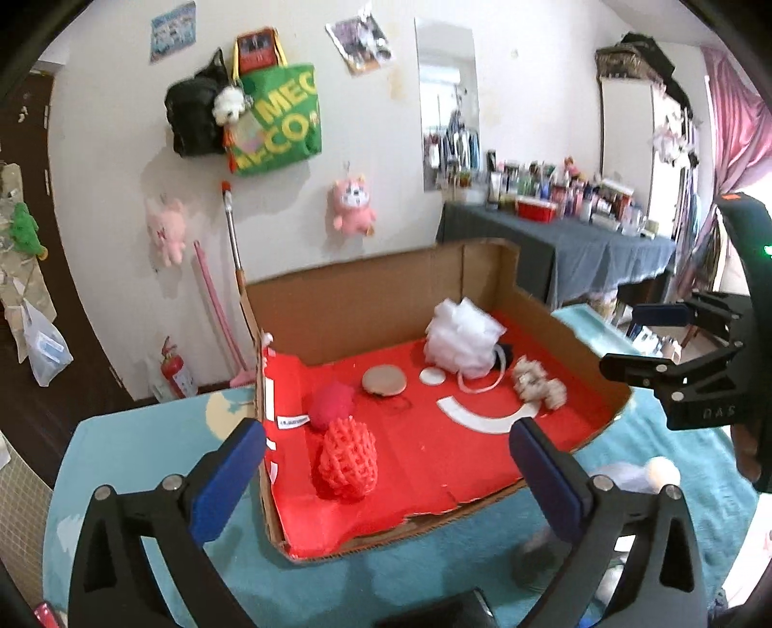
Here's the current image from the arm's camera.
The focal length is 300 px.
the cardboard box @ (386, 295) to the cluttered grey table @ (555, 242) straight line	66.3 cm.
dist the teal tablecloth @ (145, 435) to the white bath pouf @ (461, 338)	45.1 cm.
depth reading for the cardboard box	38.0 cm.
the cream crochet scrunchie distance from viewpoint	32.1 cm.
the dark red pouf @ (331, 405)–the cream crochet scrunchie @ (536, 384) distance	23.9 cm.
